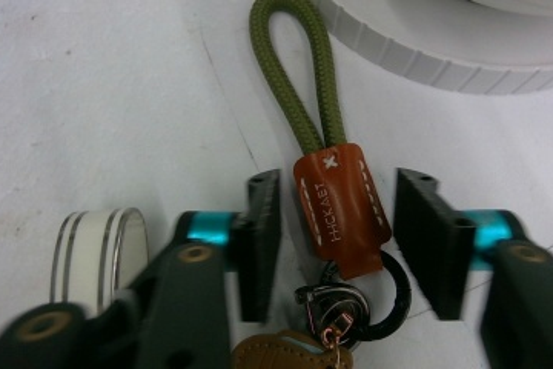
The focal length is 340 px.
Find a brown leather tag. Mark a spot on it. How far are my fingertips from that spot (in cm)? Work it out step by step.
Where the fingertips would meet: pixel (330, 203), depth ≈ 11.2 cm
Brown leather tag: pixel (351, 229), depth ≈ 9.8 cm
Ahead = object depth − fingertip depth = 9.8 − 11.2 = -1.4 cm
Right of the fingertips ≈ 0.5 cm
Down from the fingertips ≈ 0.7 cm
Straight-line distance = √(ahead² + right² + down²) = √((-1.4)² + 0.5² + 0.7²) = 1.6 cm
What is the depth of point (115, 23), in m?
0.124
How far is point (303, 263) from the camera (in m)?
0.108
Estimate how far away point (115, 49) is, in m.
0.122
